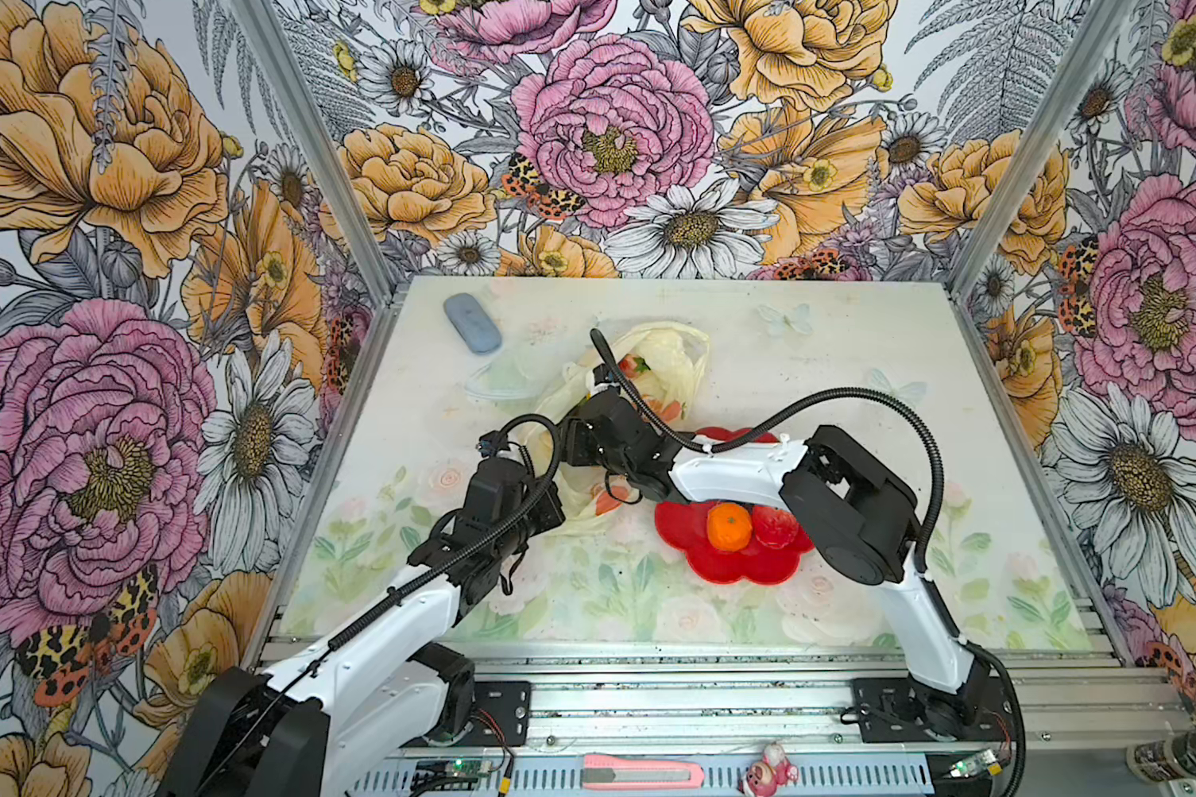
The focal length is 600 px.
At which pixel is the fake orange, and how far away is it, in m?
(729, 527), 0.866 m
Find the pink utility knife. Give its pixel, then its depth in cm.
(600, 774), 70.6 cm
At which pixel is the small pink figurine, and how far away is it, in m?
(763, 778), 0.690 m
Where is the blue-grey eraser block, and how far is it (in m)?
(464, 311), 1.156 m
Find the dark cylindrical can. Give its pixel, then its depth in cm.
(1194, 752), 64.1 cm
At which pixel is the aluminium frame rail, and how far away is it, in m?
(581, 693), 0.789 m
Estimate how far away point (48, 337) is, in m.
0.572
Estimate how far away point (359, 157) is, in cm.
104.7
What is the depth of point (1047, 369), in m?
1.015
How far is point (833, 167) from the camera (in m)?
1.072
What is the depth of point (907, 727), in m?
0.728
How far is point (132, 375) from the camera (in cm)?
66.4
